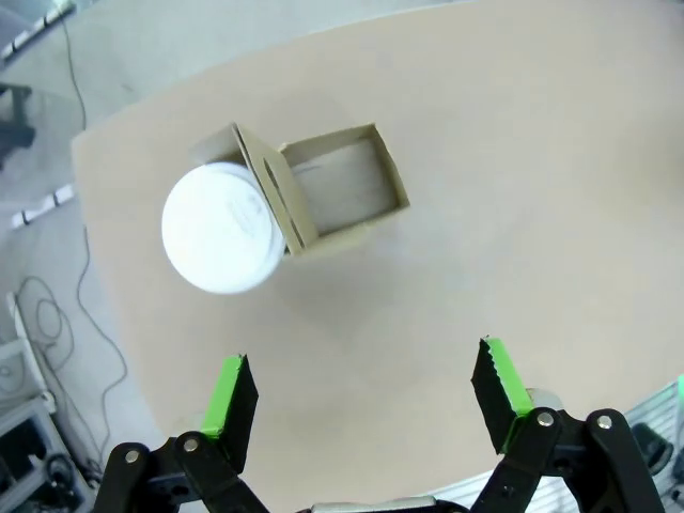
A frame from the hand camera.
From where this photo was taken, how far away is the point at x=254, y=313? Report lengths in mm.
440 mm from the camera.
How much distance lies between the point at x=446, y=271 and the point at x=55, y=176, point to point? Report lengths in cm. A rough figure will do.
Somewhere around 172 cm.
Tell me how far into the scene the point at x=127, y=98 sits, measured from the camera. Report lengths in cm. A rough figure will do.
131 cm.
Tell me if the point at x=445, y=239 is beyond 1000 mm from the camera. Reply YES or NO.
NO.
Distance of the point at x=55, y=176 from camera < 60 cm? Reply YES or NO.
NO.
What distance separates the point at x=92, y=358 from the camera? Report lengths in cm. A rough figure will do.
The point at x=92, y=358 sits about 145 cm away.
